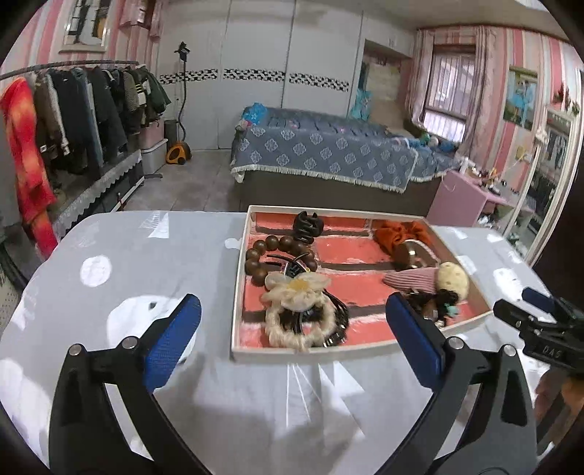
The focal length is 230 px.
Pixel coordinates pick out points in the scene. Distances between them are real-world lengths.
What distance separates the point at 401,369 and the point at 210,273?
248 millimetres

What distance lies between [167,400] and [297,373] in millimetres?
123

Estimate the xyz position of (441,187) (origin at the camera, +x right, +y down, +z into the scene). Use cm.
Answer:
(131.2, -39.4, 164.1)

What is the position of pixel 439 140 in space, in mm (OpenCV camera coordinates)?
(2005, -1255, 2399)

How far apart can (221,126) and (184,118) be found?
0.59m

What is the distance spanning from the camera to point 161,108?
69.86 inches

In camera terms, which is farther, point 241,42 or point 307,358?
point 241,42

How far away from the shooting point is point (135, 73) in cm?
126.5

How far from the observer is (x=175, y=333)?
0.260 feet

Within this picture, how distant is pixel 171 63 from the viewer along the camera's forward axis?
2.20m

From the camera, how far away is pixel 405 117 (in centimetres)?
292.8

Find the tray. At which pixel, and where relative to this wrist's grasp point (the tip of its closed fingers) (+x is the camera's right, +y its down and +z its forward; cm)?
[310,354], offset (1.6, 6.8, 4.1)

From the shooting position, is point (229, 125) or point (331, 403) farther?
point (229, 125)

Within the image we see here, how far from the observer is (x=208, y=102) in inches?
106.35

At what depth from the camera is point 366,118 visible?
3063 mm

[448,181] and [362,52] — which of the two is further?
[362,52]

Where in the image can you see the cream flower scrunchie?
[298, 311]

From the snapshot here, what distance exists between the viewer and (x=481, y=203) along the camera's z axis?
4.028 ft

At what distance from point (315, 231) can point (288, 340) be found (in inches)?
7.20
